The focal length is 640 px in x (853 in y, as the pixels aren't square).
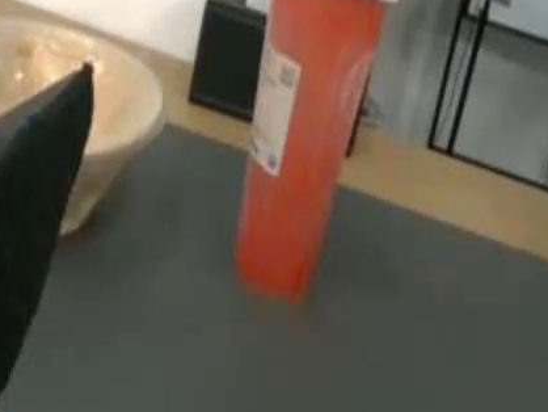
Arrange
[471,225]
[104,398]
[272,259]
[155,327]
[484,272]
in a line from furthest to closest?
[471,225]
[484,272]
[272,259]
[155,327]
[104,398]

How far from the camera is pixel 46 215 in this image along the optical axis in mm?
112

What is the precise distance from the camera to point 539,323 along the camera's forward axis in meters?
0.532

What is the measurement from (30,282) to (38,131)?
0.019 meters

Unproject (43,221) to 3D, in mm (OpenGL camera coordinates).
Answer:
(-40, -2, -111)

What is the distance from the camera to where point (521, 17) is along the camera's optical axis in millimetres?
3024

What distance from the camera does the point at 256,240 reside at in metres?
0.433

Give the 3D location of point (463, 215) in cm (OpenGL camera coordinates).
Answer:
(20.7, -0.6, -69.5)

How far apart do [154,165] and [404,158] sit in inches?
14.63

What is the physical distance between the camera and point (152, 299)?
1.316 feet

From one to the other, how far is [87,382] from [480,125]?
326.6 centimetres

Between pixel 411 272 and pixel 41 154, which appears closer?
pixel 41 154

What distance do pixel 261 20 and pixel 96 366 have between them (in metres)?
0.447

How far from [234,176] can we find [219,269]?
0.494 ft

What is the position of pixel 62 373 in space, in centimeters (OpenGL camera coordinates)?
(-10.7, -6.2, -33.2)

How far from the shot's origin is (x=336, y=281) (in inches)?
19.37

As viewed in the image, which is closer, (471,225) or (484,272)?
(484,272)

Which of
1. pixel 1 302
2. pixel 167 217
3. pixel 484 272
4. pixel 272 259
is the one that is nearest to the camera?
pixel 1 302

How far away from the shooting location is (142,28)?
88.3 centimetres

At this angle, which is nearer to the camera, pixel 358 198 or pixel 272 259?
pixel 272 259

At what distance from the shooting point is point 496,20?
3013 millimetres

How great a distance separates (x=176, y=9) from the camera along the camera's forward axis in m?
0.874

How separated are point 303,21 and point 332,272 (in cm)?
17.3
